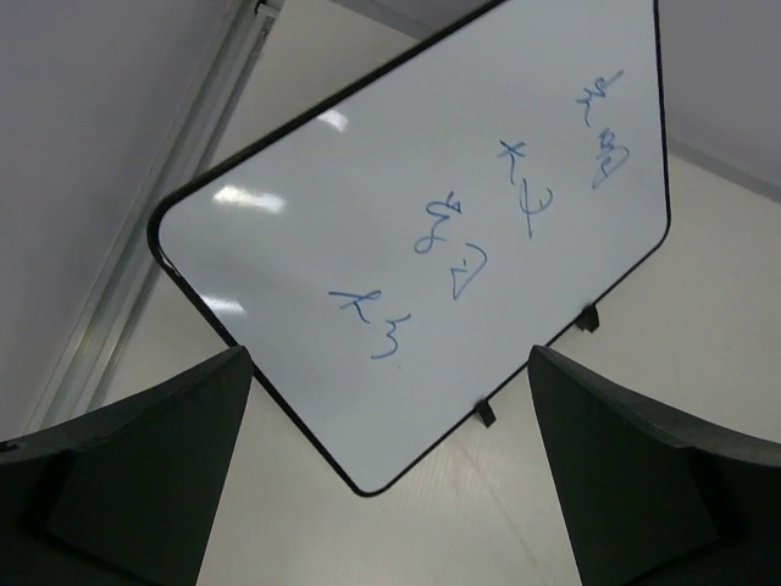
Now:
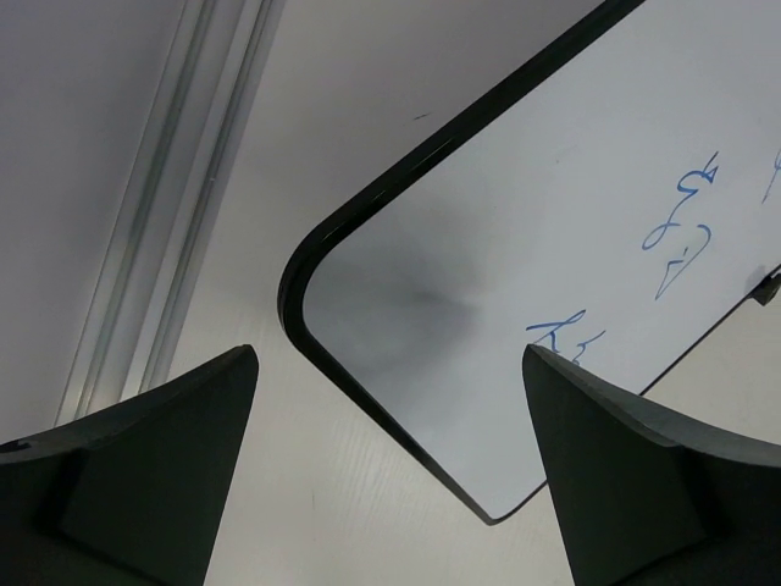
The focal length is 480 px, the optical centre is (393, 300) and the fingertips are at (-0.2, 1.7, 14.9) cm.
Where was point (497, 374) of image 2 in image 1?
[316, 327]
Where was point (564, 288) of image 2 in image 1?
[354, 268]
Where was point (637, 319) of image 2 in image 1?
[442, 312]
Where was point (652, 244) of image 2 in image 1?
[424, 250]
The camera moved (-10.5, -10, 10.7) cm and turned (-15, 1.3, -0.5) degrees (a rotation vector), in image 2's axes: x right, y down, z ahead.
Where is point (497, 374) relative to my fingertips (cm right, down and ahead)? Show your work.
In image 1: (316, 327)
Lens distortion: small
Corrected for the turn = (316, 327) rotated by (15, -1.3, 0.5) degrees = (303, 199)
Shift in x = 303 - 497 = -194 px
Pixels from centre = 303 - 393 = -90 px
Depth = (focal length * move right - pixels from centre * move ahead) / shift = (480 * (-10.5) - (-90) * 10.7) / (-194) = (-5040 - (-963)) / (-194) = -4077 / (-194) = 21.0 cm
Right of the camera = (x - centre x) * depth / focal length = (497 - 393) * 21.0 / 480 = 4.5 cm
Down from the camera = (y - centre y) * depth / focal length = (374 - 300) * 21.0 / 480 = 3.2 cm
Offset = (right, down, depth) - fingertips = (4.5, 3.2, 21.0) - (-0.2, 1.7, 14.9) = (4.7, 1.5, 6.1) cm
Between the fingers? no
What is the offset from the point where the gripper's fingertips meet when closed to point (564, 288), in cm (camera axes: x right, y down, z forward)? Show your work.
In image 1: (354, 268)
Lens distortion: small
Corrected for the turn = (354, 268) rotated by (15, -1.3, 0.5) degrees = (341, 136)
Shift in x = 341 - 564 = -223 px
Pixels from centre = 341 - 393 = -52 px
Depth = (focal length * move right - pixels from centre * move ahead) / shift = (480 * (-10.5) - (-52) * 10.7) / (-223) = (-5040 - (-556.4)) / (-223) = -4483.6 / (-223) = 20.1 cm
Right of the camera = (x - centre x) * depth / focal length = (564 - 393) * 20.1 / 480 = 7.2 cm
Down from the camera = (y - centre y) * depth / focal length = (288 - 300) * 20.1 / 480 = -0.5 cm
Offset = (right, down, depth) - fingertips = (7.2, -0.5, 20.1) - (-0.2, 1.7, 14.9) = (7.4, -2.2, 5.2) cm
Between the fingers? no
